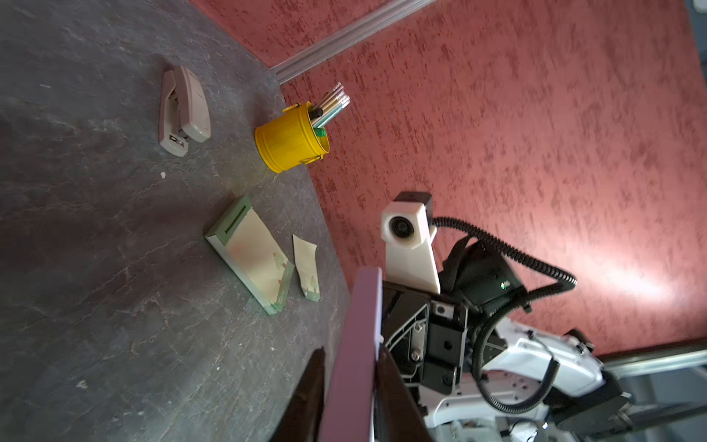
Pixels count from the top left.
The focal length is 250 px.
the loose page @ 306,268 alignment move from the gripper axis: Left by 0.092 m / down by 0.227 m
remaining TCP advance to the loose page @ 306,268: 0.352 m
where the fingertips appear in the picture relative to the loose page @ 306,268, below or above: Below
